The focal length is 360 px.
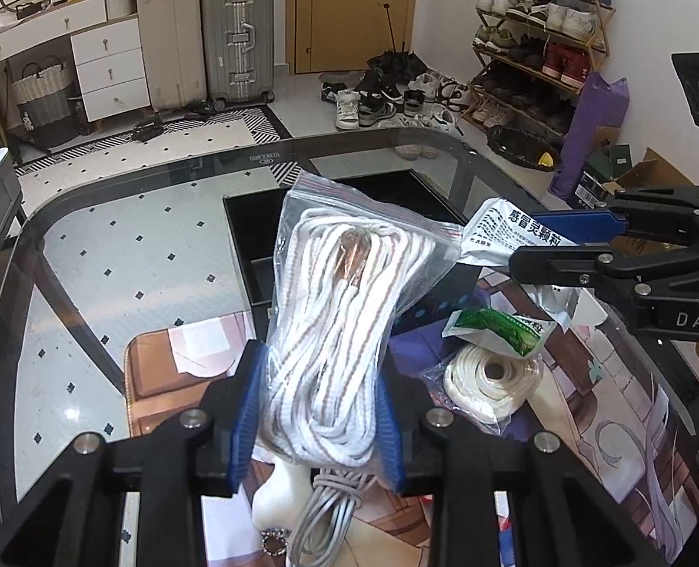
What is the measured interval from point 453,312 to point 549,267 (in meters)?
0.151

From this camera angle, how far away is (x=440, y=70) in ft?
6.673

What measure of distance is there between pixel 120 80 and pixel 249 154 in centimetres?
143.7

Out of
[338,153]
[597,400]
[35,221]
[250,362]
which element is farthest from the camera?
[338,153]

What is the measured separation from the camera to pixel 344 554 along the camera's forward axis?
0.558 ft

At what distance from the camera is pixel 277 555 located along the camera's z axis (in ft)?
0.540

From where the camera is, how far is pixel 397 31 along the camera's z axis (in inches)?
80.73

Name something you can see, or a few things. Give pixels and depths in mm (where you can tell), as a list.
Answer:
- mat (179, 365): 242 mm
- loose cable (326, 524)
- green packet (497, 330): 245 mm
- desk (103, 242)

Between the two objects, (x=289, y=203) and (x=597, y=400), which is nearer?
(x=289, y=203)

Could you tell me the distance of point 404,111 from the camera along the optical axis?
1.661m

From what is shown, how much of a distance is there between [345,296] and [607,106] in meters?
1.488

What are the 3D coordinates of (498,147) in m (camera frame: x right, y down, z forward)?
(0.427, -0.374, 0.908)

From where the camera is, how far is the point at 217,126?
4.761 feet

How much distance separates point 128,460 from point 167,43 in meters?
1.796

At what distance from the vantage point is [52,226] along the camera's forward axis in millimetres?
362

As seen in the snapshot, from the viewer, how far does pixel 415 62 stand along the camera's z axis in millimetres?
1999

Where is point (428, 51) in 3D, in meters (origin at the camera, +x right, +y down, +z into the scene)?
(0.576, -1.562, 2.055)

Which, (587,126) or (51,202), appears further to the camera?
(587,126)
